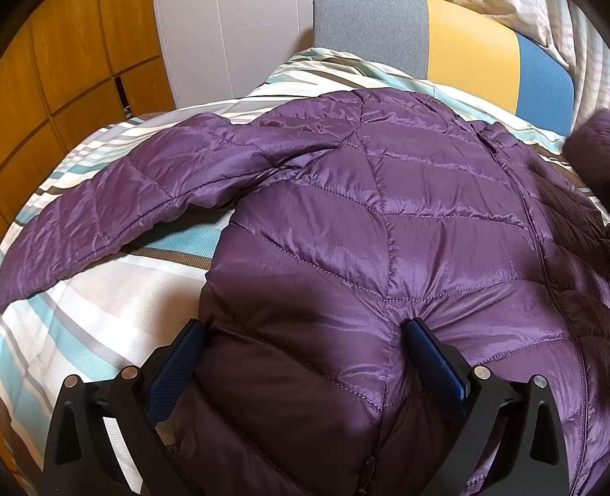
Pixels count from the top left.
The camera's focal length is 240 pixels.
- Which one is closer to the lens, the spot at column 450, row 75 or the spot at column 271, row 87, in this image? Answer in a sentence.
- The spot at column 271, row 87 is nearer.
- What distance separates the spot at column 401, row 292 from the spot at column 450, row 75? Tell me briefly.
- Just about 33.8 inches.
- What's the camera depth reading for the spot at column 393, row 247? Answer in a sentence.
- It's roughly 4.4 inches from the lens.
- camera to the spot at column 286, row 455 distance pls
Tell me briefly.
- About 2.5 inches from the camera.
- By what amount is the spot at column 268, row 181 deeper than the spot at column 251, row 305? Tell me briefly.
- 1.6 inches more distance.
